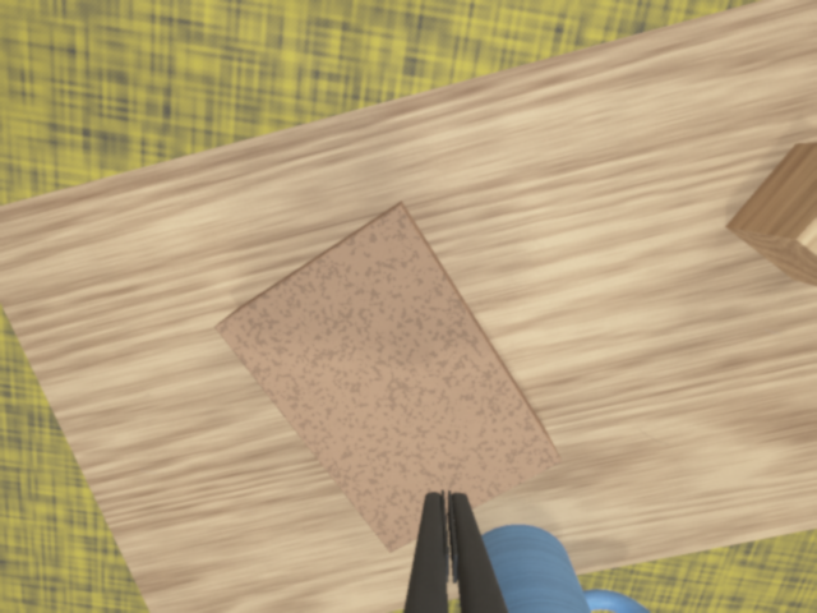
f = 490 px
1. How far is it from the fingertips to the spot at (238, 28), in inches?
8.7
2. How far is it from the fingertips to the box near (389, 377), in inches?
3.3
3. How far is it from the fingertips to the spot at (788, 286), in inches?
8.7
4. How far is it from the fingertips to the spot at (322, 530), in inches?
6.6
